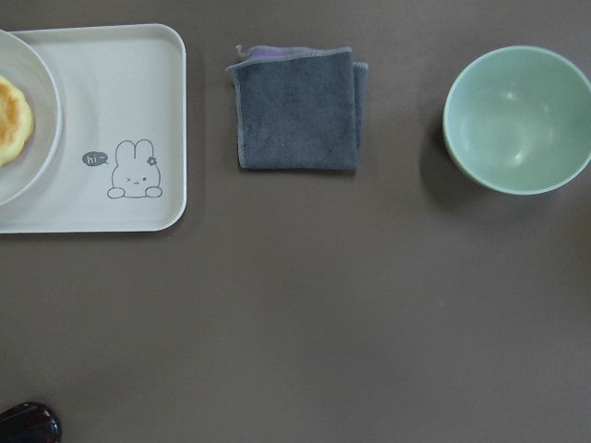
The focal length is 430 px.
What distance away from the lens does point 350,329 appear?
0.430m

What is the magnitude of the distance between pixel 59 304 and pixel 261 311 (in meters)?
0.218

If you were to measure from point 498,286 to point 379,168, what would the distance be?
16.6 centimetres

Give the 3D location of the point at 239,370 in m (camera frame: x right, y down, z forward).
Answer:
(-0.058, 0.154, 0.437)

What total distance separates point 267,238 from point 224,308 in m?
0.085

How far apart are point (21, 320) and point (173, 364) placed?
0.173 metres

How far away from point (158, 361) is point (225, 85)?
299 mm

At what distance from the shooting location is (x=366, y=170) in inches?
17.26

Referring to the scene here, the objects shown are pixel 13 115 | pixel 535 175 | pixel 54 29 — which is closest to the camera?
pixel 535 175

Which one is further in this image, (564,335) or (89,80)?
(89,80)

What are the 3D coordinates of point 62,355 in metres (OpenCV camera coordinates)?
(-0.248, 0.144, 0.451)

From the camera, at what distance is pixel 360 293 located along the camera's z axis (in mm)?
432

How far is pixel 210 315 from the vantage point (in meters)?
0.442

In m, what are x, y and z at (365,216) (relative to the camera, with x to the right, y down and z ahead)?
(0.070, -0.004, 0.436)

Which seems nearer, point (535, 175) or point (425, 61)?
point (535, 175)

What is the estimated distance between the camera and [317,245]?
17.23 inches

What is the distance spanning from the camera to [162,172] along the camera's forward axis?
0.453m

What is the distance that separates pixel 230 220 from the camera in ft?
1.463

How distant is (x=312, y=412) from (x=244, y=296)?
0.134 m

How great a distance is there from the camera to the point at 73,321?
0.452 meters

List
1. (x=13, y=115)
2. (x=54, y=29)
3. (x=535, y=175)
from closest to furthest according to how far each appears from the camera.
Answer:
(x=535, y=175) → (x=13, y=115) → (x=54, y=29)

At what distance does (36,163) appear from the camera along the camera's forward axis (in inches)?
18.02
